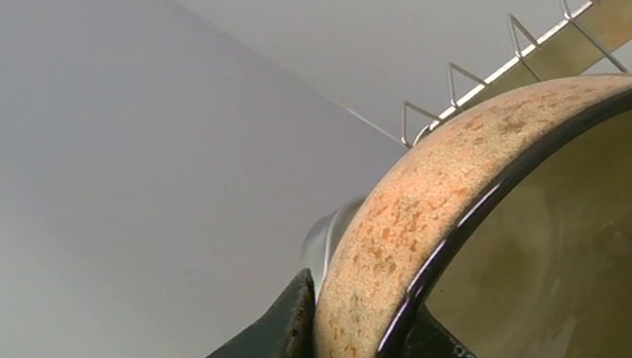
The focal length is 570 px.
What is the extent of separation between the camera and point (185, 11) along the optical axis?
2.203 ft

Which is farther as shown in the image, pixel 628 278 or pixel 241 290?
pixel 241 290

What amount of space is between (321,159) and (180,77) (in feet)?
0.62

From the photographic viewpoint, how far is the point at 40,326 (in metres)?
0.52

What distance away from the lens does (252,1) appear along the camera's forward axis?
63.0 centimetres

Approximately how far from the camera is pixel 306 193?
691 millimetres

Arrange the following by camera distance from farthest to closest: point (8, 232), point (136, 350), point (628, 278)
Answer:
1. point (8, 232)
2. point (628, 278)
3. point (136, 350)

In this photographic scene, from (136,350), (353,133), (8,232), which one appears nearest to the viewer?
(136,350)

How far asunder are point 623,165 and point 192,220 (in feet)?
1.69

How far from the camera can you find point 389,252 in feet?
0.30

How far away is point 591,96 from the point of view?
0.09 meters

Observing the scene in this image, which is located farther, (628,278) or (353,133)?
(353,133)

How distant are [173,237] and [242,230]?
0.247 ft

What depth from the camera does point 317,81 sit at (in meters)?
0.72

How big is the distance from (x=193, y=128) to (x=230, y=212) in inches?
3.89

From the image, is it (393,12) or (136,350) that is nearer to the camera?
(136,350)

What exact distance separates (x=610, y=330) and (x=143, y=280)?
1.595ft

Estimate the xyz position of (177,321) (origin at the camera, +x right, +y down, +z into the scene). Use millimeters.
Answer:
(-25, 26, 108)

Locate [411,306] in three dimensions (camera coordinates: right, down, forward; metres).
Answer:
(0.014, 0.019, 0.083)

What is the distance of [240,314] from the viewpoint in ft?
2.00

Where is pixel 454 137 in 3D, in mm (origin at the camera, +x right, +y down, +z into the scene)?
(25, -7, 101)

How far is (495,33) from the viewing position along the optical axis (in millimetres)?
561

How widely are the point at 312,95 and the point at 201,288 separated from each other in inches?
10.99
